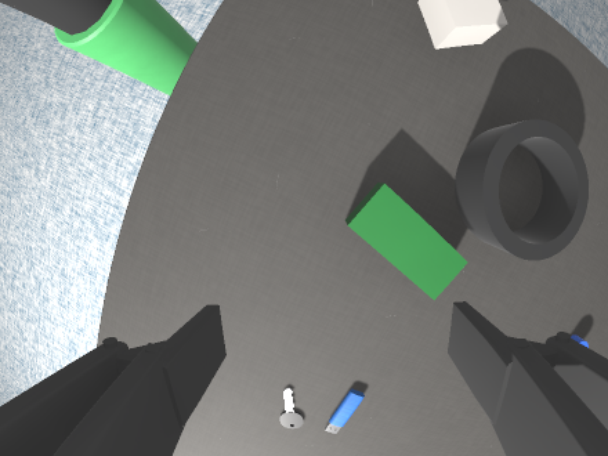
**farther from camera: the block at column 405, row 239 or the key at column 290, row 415?**
The key

**What's the z-distance of the spot at column 259, row 308 from the camera?**
Approximately 0.257 m

**How far off is the spot at column 337, row 152 from whoever took this picture?**
Approximately 0.235 m

**At what distance from the camera does the USB stick at column 344, row 411 appear?**
Approximately 0.261 m

